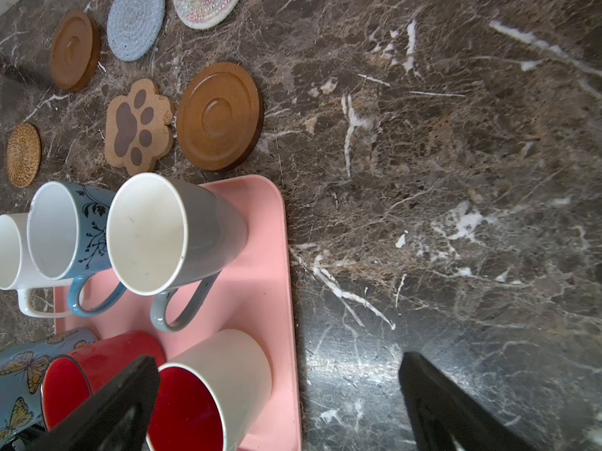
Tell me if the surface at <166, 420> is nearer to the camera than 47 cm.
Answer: Yes.
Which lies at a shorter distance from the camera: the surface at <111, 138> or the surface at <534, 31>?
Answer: The surface at <534, 31>.
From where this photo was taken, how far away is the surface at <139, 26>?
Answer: 31.2 cm.
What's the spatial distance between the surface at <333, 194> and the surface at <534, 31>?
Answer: 17.5 cm.
